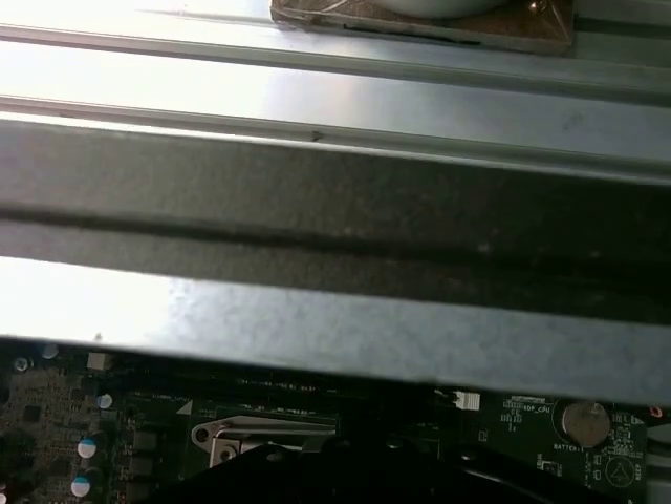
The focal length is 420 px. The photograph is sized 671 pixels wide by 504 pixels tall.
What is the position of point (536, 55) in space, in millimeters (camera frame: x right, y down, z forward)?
(111, -110, 225)

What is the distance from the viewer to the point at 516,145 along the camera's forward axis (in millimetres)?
218

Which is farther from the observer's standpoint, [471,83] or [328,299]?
[471,83]

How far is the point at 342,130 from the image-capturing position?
0.725 feet

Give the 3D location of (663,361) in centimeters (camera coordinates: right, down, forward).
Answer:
(2.8, 0.9, 3.5)

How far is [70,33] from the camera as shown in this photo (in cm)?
22.2

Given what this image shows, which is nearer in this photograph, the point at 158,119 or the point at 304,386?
the point at 304,386

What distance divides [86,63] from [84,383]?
167 mm

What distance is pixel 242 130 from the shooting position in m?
0.222

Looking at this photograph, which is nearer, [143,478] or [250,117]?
[143,478]

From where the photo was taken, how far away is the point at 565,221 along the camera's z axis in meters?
0.034

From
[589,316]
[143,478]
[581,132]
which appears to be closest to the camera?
[589,316]

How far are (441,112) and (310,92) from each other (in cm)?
7.1

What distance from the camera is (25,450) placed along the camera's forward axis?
0.176m

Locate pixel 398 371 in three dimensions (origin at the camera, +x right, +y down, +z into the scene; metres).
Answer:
(0.005, 0.009, 0.035)

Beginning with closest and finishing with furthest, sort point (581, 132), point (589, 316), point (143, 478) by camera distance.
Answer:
point (589, 316)
point (143, 478)
point (581, 132)

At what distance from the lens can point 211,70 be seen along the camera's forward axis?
0.733 feet

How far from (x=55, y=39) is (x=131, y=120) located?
0.206ft

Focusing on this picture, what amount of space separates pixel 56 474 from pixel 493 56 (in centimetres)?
29.1

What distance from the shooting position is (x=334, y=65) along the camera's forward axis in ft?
0.738

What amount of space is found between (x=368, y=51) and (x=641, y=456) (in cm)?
23.1

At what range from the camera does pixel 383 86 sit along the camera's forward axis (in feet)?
0.732
